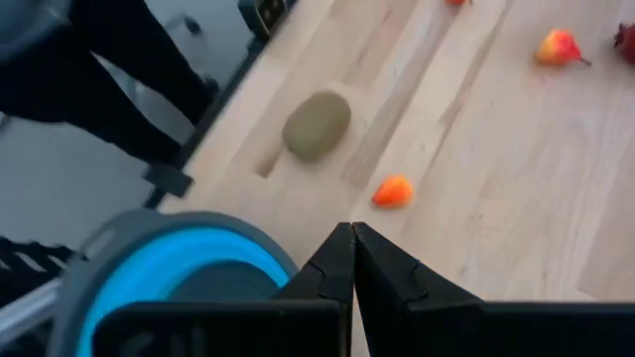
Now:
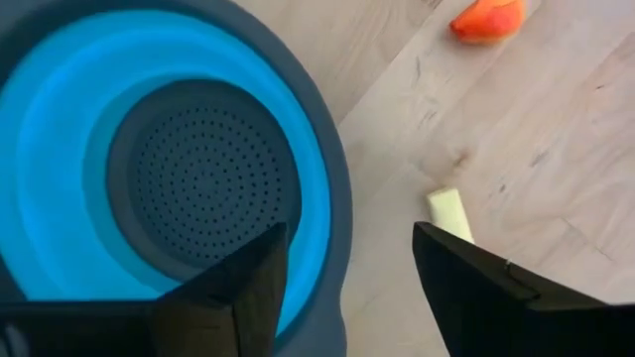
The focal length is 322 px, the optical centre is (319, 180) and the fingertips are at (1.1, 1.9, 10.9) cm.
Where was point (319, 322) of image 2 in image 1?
out of view
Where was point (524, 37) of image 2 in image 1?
[423, 197]
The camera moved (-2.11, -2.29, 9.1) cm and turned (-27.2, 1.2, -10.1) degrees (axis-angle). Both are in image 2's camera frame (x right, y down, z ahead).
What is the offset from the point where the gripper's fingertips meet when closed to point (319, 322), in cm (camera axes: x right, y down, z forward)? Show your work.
Same point in image 1: out of view, so can't triangulate
Depth ≈ 13.7 cm
Right of the camera = (x - centre x) * depth / focal length = (319 - 319) * 13.7 / 322 = 0.0 cm
Down from the camera = (y - centre y) * depth / focal length = (322 - 180) * 13.7 / 322 = 6.0 cm
From the fingertips = (right, down, depth) - fingertips = (0.0, 6.0, 13.7) - (1.1, 1.9, 10.9) = (-1.1, 4.1, 2.8) cm
If I closed now, would that point be between the fingertips? no
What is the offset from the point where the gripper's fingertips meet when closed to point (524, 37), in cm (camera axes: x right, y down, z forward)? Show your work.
Same point in image 1: (423, 197)
Lens distortion: small
Corrected for the turn = (423, 197) rotated by (27.2, -1.2, 10.1) degrees = (433, 57)
Parallax in x = 433 - 524 = -91 px
Pixels from centre = 433 - 319 = 114 px
Depth = (focal length * move right - pixels from centre * move ahead) / parallax = (322 * (-2.11) - 114 * 9.1) / (-91) = (-679.42 - 1037.4) / (-91) = -1716.82 / (-91) = 18.9 cm
Right of the camera ≈ 12.2 cm
Down from the camera ≈ -8.6 cm
From the fingertips = (right, down, depth) - fingertips = (12.2, -8.6, 18.9) - (1.1, 1.9, 10.9) = (11.1, -10.5, 8.0) cm
If I closed now, would that point be between the fingertips? no
